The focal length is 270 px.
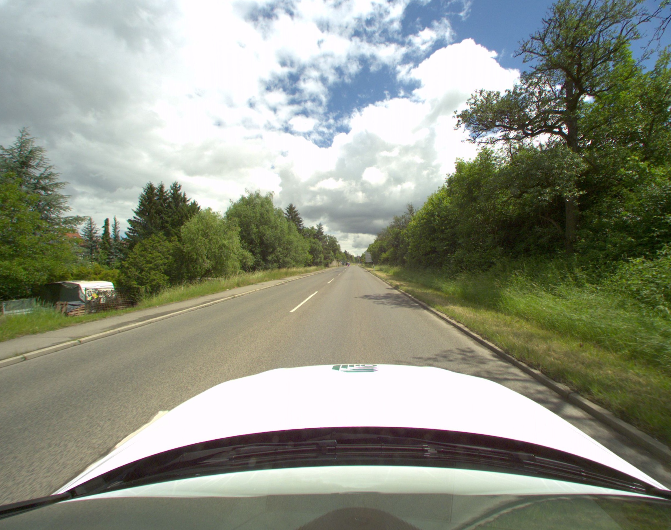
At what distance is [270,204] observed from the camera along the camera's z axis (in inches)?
1640

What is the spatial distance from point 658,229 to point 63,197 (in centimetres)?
3457

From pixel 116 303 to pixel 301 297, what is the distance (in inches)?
605

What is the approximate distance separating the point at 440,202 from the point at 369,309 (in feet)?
39.0

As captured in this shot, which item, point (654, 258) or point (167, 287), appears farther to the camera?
point (167, 287)

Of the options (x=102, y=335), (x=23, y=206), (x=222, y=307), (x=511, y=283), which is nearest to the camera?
(x=102, y=335)

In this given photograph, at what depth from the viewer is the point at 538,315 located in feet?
20.2

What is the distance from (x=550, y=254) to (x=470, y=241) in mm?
3908

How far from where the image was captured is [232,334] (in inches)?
242

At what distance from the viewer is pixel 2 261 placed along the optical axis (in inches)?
696

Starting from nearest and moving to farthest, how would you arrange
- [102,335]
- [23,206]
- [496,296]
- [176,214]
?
[102,335] < [496,296] < [23,206] < [176,214]

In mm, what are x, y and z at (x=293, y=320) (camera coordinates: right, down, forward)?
(-1081, 1438, 7381)

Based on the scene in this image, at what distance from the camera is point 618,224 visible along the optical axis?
844 centimetres

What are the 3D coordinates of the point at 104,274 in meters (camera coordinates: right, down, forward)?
(-20.19, 0.84, 25.38)

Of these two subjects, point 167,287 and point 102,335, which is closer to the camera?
point 102,335

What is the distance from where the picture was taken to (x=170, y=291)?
1764 cm

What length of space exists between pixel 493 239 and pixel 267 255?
1172 inches

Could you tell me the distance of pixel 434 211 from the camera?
17969 millimetres

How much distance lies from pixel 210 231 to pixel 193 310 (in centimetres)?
1277

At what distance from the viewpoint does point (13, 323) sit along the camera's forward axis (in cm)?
827

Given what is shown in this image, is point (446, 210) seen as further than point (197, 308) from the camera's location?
Yes

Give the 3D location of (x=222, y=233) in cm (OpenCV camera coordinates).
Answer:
(-923, -258, 2309)

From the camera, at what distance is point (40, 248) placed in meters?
18.5
